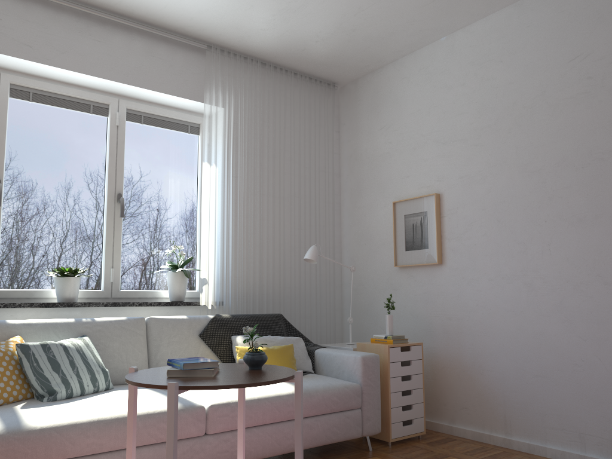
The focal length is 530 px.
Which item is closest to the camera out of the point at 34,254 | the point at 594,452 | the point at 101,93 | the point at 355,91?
the point at 594,452

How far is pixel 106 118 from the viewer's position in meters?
3.85

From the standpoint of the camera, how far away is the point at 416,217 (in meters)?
4.05

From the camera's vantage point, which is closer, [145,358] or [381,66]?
[145,358]

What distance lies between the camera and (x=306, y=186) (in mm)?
4517

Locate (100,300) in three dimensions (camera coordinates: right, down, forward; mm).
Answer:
(-1424, 431, 3675)

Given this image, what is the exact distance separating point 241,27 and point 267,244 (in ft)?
5.33

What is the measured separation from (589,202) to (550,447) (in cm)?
147

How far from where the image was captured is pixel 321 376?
11.1ft

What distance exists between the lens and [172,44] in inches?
155

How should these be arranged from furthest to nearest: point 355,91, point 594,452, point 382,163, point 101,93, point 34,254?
point 355,91, point 382,163, point 101,93, point 34,254, point 594,452

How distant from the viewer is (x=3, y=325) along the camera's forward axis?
9.25ft

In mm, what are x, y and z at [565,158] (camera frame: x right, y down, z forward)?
(1567, -488, 3206)

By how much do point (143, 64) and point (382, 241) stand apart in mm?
2269

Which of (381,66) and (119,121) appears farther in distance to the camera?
(381,66)

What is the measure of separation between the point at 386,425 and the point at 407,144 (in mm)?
2140

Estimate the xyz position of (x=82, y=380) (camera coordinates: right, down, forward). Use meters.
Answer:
(-1.13, 0.72, 2.68)

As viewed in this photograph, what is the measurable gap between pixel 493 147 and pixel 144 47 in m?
2.56

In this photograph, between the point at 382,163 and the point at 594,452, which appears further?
the point at 382,163

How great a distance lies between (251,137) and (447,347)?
2.18 metres

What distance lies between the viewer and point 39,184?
11.6 ft

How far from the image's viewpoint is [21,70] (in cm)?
346

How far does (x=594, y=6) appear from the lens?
10.3 feet
